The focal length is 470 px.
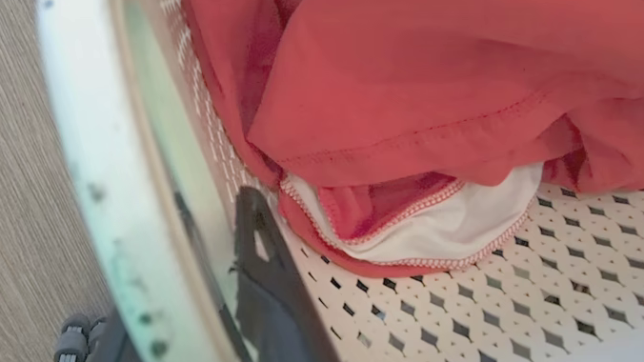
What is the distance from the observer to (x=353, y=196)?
0.578 feet

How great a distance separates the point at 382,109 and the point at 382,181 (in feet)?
0.085

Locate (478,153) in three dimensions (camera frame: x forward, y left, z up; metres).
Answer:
(0.168, -0.051, 0.010)

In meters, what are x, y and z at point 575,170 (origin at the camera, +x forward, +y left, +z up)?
(0.215, -0.103, 0.005)

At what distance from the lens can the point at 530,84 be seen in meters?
0.161

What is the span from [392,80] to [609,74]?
6.7 centimetres

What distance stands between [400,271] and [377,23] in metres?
0.100

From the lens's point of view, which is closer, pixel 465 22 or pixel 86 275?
pixel 465 22

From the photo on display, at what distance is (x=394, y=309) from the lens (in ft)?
0.597

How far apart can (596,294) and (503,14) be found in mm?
114

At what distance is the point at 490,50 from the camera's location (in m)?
0.148

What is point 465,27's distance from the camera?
13.2 cm

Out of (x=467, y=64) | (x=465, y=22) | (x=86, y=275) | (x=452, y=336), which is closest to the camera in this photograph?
(x=465, y=22)

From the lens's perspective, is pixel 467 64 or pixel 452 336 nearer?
pixel 467 64

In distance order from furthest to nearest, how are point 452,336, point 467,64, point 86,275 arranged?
point 86,275 → point 452,336 → point 467,64

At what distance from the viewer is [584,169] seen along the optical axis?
210 mm

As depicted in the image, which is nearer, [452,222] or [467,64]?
[467,64]

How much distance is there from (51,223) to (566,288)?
1.164 feet

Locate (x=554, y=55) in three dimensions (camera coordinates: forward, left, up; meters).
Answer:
(0.153, -0.070, 0.039)

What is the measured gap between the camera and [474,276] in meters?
0.196

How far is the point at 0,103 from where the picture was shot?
0.321m

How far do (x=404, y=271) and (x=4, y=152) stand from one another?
1.052 ft

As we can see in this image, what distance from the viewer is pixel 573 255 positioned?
202 mm
